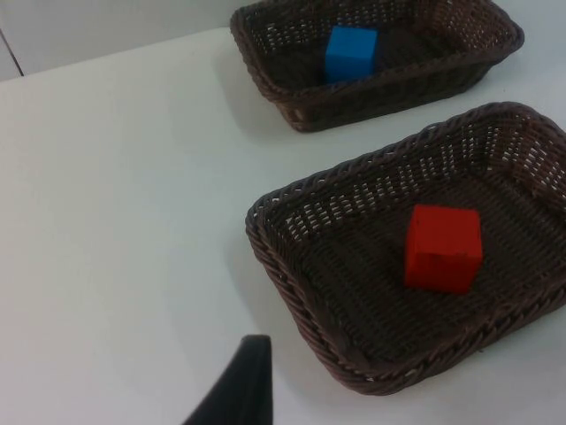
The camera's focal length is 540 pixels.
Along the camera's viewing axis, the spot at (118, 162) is 590 millimetres out.
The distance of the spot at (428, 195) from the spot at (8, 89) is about 534 millimetres.
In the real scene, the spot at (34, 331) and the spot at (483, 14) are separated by 572 millimetres, point to point.
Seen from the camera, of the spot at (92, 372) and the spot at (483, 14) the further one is the spot at (483, 14).
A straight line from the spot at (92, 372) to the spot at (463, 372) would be 288 millimetres long.
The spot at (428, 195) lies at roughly 517 millimetres from the camera.
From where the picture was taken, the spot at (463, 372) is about 413 millimetres away.
